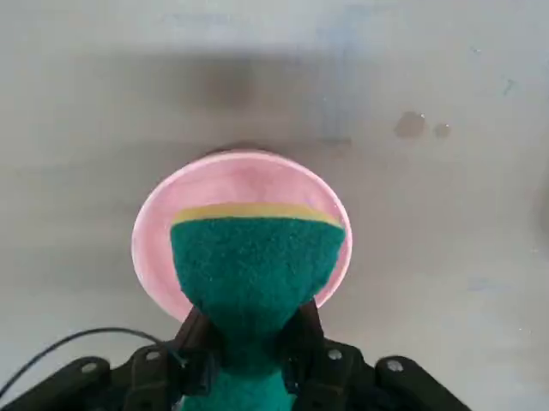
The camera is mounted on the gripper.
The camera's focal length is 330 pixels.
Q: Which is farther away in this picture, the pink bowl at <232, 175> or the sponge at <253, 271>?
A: I'd go with the pink bowl.
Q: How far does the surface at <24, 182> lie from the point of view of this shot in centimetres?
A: Roughly 22.8 cm.
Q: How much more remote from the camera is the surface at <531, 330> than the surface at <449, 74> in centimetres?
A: It's 12.8 cm farther away.
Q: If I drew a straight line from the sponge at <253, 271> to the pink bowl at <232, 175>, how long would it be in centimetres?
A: That's roughly 10.9 cm.
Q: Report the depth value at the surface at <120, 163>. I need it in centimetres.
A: That's 22.7 cm.
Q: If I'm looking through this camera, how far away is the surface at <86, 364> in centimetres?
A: The depth is 9.4 cm.
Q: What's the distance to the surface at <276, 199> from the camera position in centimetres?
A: Roughly 22.7 cm from the viewpoint.
